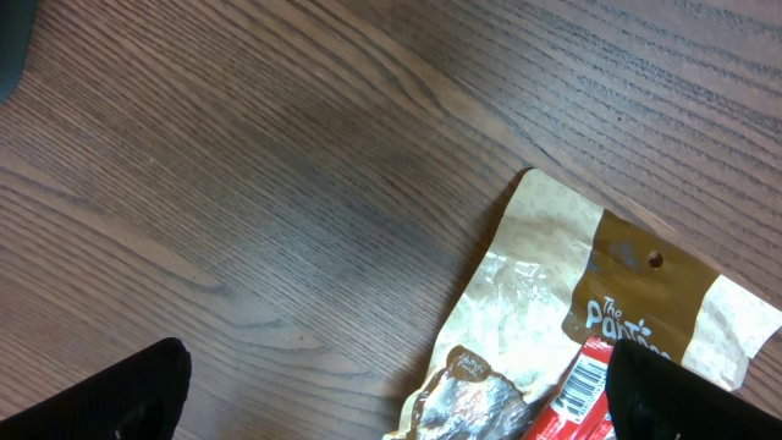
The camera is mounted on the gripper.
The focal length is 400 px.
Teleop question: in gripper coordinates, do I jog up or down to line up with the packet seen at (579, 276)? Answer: Down.
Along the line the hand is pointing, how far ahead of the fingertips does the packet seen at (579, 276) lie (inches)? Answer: About 3.4 inches.
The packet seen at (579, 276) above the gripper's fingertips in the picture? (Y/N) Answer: Y.
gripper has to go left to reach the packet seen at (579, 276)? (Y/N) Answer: N.
